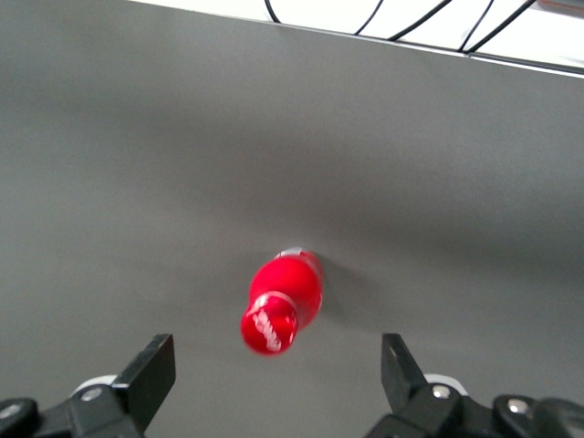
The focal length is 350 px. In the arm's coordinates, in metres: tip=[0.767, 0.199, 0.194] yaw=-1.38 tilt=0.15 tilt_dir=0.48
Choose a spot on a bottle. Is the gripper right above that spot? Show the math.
Bottle: pixel (286, 285)
Where the gripper would land: (278, 327)
Error right in the image ≈ 0.002 m
Error up in the image ≈ 0.014 m
Image right, in the arm's axes = (cos(yaw), sin(yaw)) = (cos(-1.38), sin(-1.38)) = (0.190, -0.982)
Image up, in the arm's axes = (-sin(yaw), cos(yaw)) = (0.982, 0.190)
Move = error right · image right + error up · image up = 0.002 · (0.190, -0.982) + 0.014 · (0.982, 0.190) = (0.014, 0.001) m
Goal = tip + move = (0.767, 0.199) + (0.014, 0.001) = (0.781, 0.200) m
Distance to move = √(0.014² + 0.001²) = 0.014 m
Lined up (within 0.02 m)? 0.014 < 0.02, so yes
